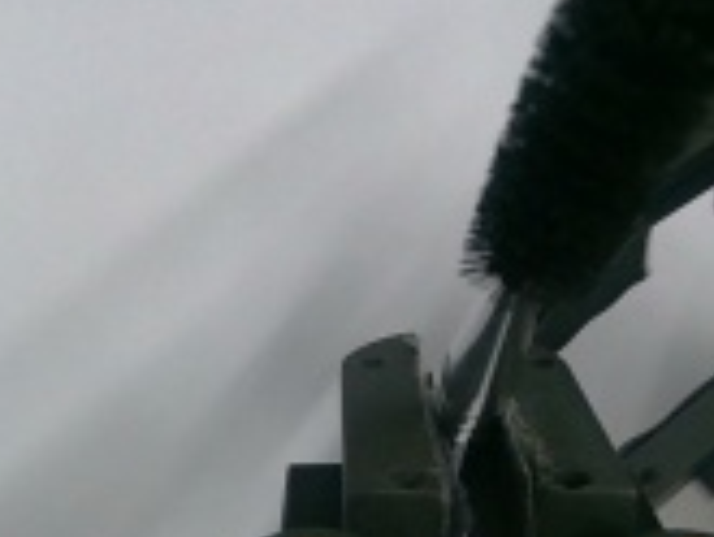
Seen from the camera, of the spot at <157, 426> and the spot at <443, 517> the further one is the spot at <157, 426>.
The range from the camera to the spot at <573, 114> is 76 millimetres.
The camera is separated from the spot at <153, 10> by 349 millimetres.
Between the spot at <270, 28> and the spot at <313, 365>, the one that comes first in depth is the spot at <313, 365>.
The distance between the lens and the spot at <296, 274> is 290 millimetres.
